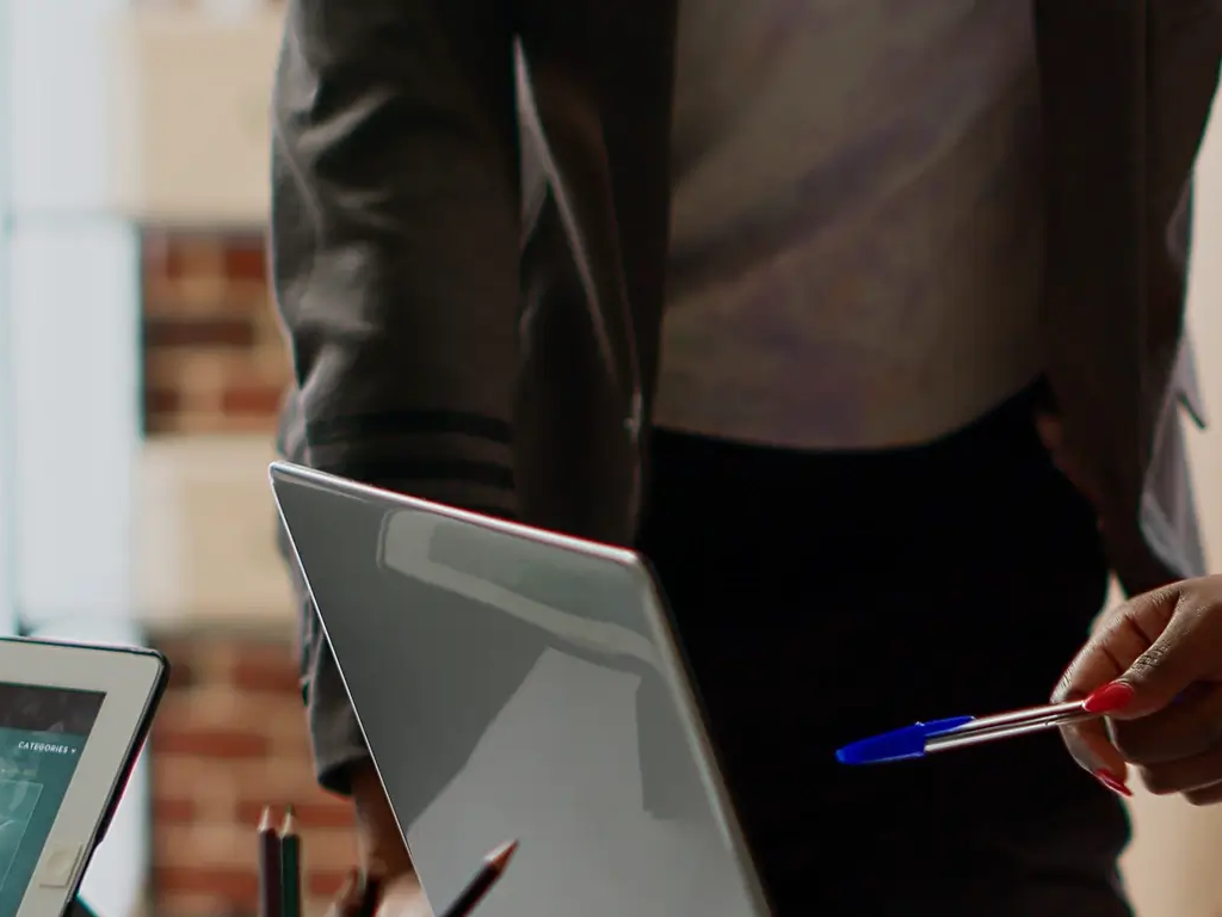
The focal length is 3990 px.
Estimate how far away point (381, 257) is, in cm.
172.0
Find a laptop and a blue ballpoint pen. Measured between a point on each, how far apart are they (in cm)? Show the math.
Laptop: at (684, 896), depth ≈ 121.4 cm
Blue ballpoint pen: at (960, 732), depth ≈ 147.7 cm
Offset in the image plane ≈ 8.6 cm
Depth offset = 147.7 − 121.4 = 26.3 cm
Total distance = √(offset in the image plane² + depth offset²) = √(8.6² + 26.3²) = 27.7 cm
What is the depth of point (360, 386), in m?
1.713
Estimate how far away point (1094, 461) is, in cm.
189.3
